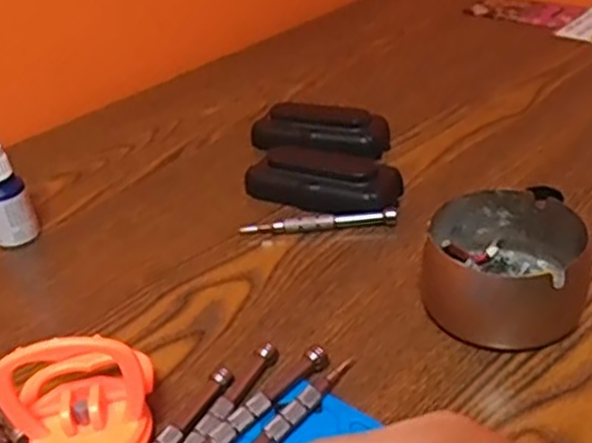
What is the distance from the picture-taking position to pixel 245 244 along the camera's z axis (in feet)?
1.57

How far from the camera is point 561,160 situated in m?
0.53

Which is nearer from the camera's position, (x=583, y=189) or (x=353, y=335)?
(x=353, y=335)

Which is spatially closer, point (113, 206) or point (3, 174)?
point (3, 174)

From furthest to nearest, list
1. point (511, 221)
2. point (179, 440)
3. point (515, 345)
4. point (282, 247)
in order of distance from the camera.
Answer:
point (282, 247) > point (511, 221) > point (515, 345) > point (179, 440)

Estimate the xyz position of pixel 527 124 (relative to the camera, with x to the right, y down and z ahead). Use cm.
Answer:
(18.8, -7.9, 57.7)

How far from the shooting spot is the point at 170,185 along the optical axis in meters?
0.56

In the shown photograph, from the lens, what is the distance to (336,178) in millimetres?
497

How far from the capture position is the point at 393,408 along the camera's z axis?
0.35m

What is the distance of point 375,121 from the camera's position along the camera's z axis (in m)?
0.57

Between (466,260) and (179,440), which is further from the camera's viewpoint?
(466,260)

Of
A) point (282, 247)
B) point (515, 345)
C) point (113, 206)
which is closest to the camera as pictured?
point (515, 345)

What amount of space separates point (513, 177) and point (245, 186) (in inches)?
7.72

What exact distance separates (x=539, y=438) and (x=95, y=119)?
1.673 feet

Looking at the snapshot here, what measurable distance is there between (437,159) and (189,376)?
270mm

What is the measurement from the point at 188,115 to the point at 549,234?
362mm

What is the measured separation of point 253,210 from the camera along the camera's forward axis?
521mm

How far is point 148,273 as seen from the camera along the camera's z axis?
1.518 ft

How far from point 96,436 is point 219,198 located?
237mm

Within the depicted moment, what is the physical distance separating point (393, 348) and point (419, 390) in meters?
0.03

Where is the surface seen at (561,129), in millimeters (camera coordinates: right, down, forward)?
(210, -73, 561)

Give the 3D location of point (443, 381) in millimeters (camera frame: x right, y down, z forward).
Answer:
(74, 80, 358)

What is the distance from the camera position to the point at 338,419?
343mm
